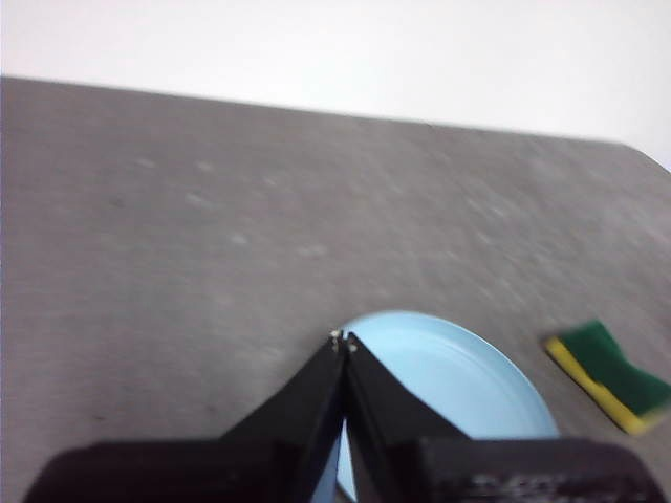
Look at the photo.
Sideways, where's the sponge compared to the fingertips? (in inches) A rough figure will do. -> 10 inches right
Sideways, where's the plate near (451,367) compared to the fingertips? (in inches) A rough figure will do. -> 4 inches right
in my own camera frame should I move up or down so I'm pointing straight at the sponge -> down
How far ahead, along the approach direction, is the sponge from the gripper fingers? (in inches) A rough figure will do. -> 10 inches
